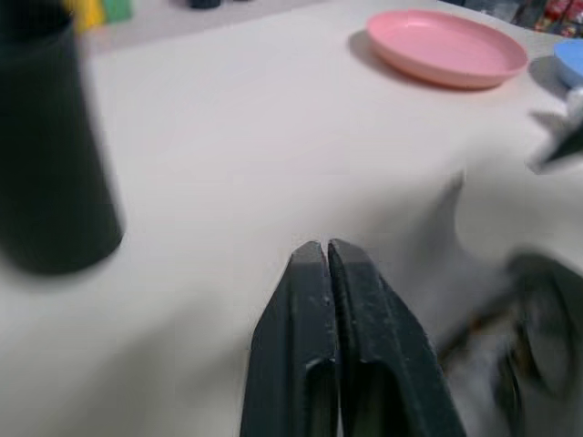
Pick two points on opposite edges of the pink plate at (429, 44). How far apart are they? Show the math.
Real size: about 18.3 cm
Edges: (368, 25), (519, 72)
Size in pixels = sqrt((519 - 368)^2 + (72 - 25)^2) = 158 px
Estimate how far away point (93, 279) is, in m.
0.185
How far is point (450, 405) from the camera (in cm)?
5.4
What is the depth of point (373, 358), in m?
0.058
